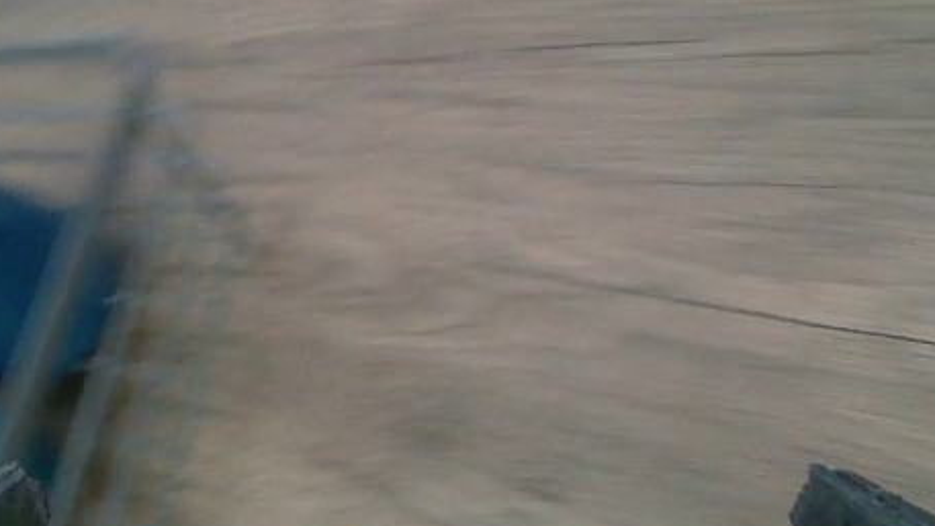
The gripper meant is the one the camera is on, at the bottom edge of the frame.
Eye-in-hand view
Is the gripper going to be short of the dish rack at <72, 125> even after moving 24 inches in the direction it points? (Y/N) N.
How much do the fingers need to go left or right to get in line with the dish rack at <72, 125>? Left: 7.7 inches.
